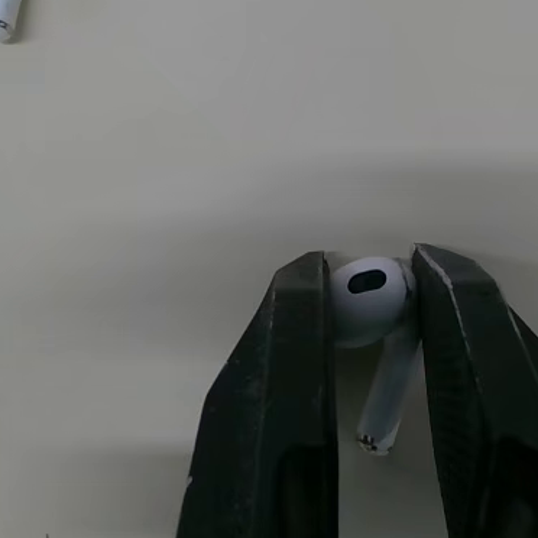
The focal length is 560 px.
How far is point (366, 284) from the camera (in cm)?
8.9
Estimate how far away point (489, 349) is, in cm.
6.8
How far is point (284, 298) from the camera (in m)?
0.08
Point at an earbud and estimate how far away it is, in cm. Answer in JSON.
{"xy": [372, 289], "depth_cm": 8.9}
